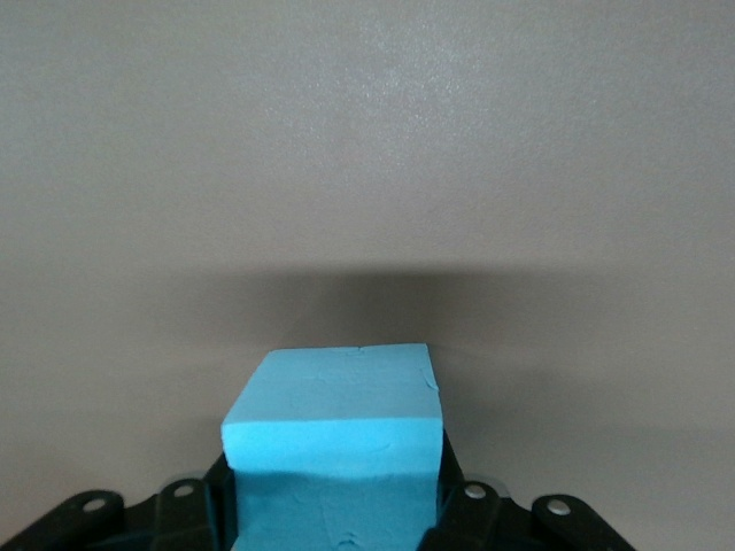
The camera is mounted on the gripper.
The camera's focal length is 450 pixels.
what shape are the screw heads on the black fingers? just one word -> round
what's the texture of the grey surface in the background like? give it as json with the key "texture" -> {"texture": "finely speckled"}
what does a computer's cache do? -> it keeps recently or often used data close by so it can be fetched faster.
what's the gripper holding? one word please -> block
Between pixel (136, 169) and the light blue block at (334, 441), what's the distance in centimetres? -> 12.5 centimetres.
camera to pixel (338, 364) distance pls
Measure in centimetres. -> 16.0 centimetres.
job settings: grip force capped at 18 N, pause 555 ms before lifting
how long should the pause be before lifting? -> 555 ms
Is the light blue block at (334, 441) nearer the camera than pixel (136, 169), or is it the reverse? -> The light blue block at (334, 441).
